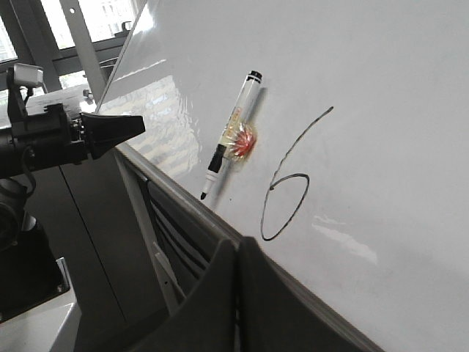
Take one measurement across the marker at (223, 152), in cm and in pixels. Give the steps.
Actual size ≈ 13.8 cm
Edge pixels: (203, 199), (258, 72)
Size in pixels = √((258 − 203)² + (199 − 72)²) = 138 px
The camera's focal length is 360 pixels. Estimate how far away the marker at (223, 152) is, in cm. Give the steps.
Distance from the camera = focal length × actual size ÷ size in pixels = 360 × 13.8 ÷ 138 = 36.0 cm
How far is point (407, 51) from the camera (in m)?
0.263
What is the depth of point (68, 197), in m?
1.047
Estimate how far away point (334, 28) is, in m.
0.326
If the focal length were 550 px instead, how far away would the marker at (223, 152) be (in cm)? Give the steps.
Distance from the camera = focal length × actual size ÷ size in pixels = 550 × 13.8 ÷ 138 = 55.0 cm
